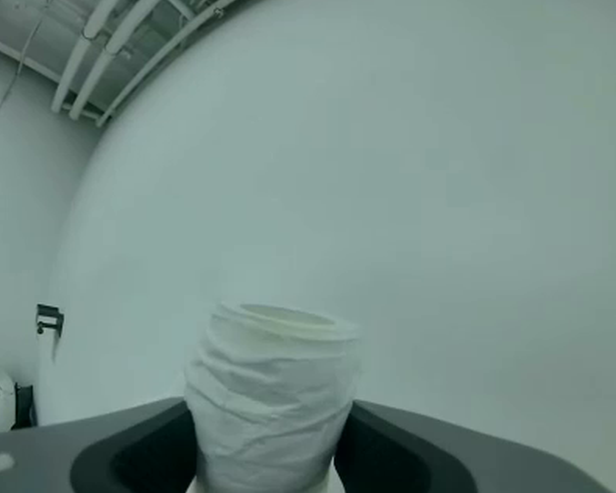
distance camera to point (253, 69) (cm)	48.6
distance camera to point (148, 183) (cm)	52.5
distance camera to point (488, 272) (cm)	17.1
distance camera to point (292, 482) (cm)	6.0
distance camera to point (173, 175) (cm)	46.3
